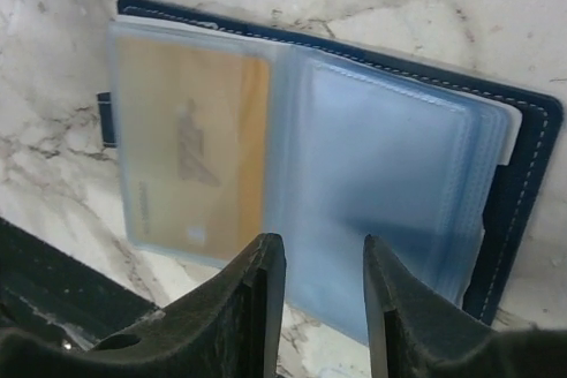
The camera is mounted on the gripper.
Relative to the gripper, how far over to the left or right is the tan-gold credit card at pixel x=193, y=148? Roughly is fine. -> Left 5 cm
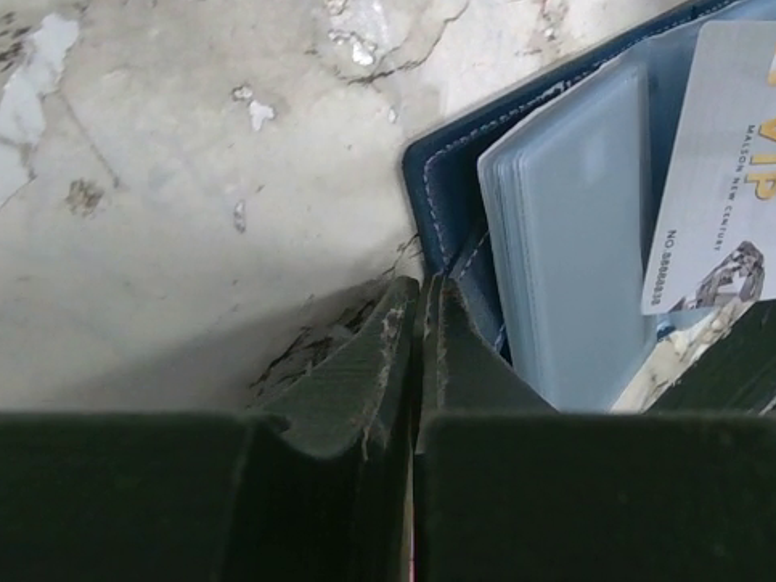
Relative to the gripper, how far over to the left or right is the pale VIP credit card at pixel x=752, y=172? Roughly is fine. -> Right 9 cm
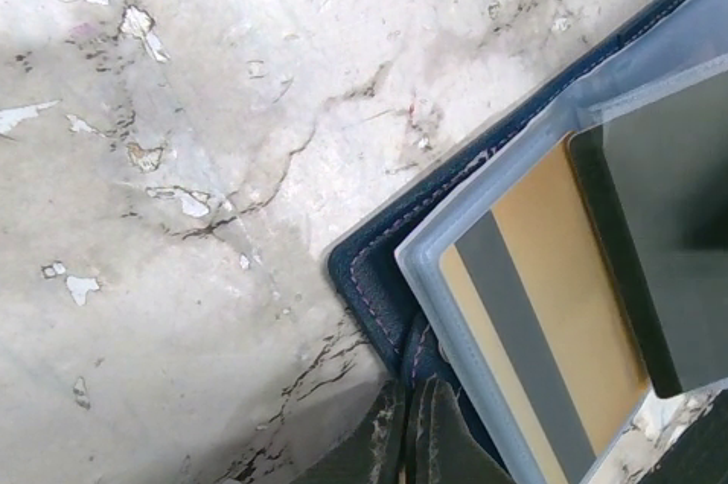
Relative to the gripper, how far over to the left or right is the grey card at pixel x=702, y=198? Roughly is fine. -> Right 7 cm
